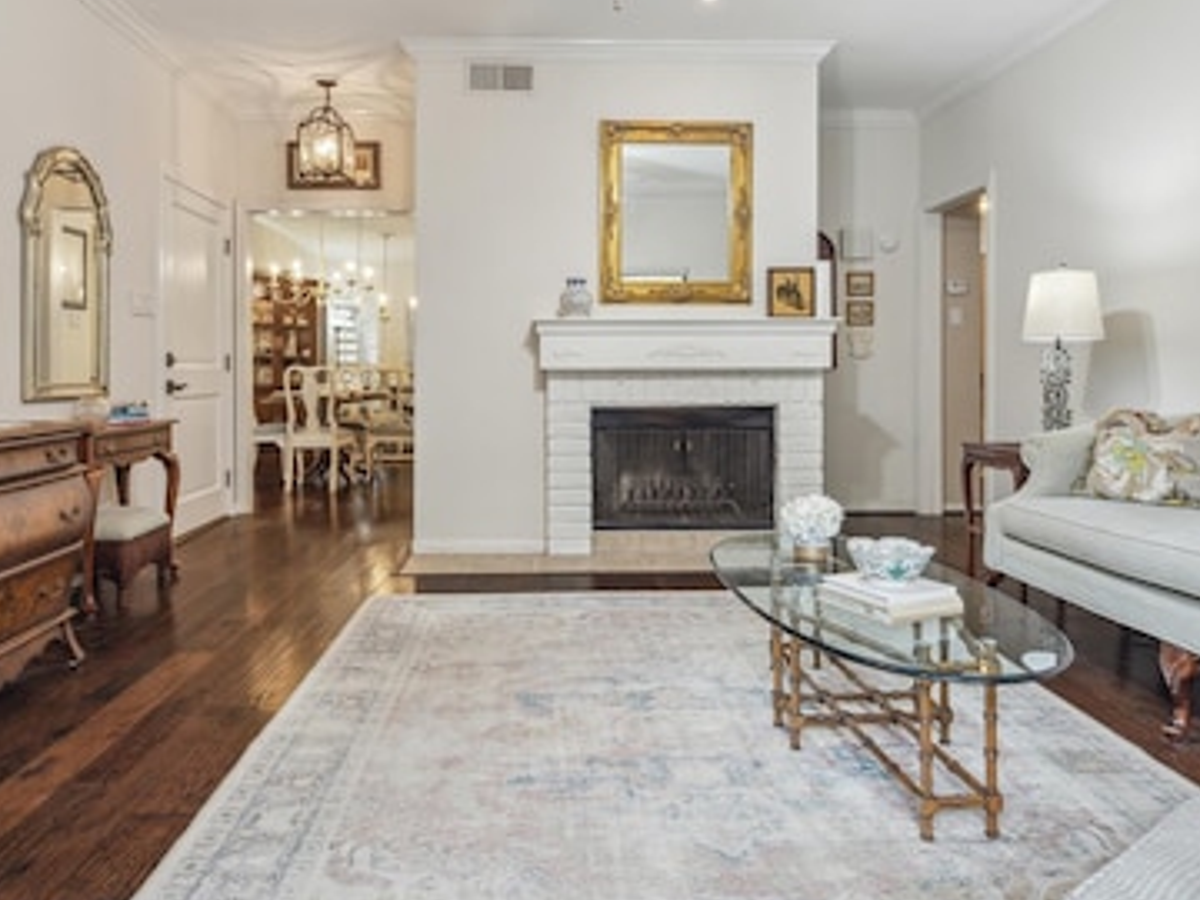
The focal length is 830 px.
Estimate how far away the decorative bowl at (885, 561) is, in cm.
204.8
